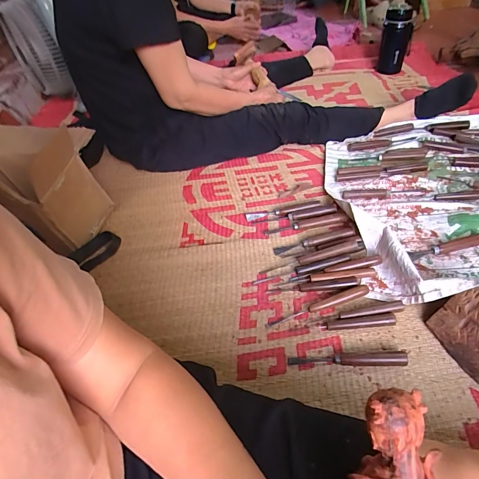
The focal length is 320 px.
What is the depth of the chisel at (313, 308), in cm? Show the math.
Opposite edges: (269, 323), (369, 289)
Real size ~ 18.3 cm
Size in the image = sqrt((369 - 269)**2 + (323 - 289)**2) = 106 px
Depth = focal length * real size / size in the image = 320 * 18.3 / 106 = 55.2 cm
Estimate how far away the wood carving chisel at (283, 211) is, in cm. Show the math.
Opposite edges: (245, 219), (321, 202)
Real size ~ 17.7 cm
Size in the image = sqrt((321 - 245)**2 + (219 - 202)**2) = 78 px
Depth = focal length * real size / size in the image = 320 * 17.7 / 78 = 72.6 cm
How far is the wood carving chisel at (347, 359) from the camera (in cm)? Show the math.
Opposite edges: (287, 358), (408, 358)
Real size ~ 18.4 cm
Size in the image = 408 - 287 = 121 px
Depth = focal length * real size / size in the image = 320 * 18.4 / 121 = 48.7 cm
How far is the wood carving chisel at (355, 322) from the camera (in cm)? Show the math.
Opposite edges: (313, 326), (395, 317)
Real size ~ 13.7 cm
Size in the image = sqrt((395 - 313)**2 + (326 - 317)**2) = 82 px
Depth = focal length * real size / size in the image = 320 * 13.7 / 82 = 53.5 cm
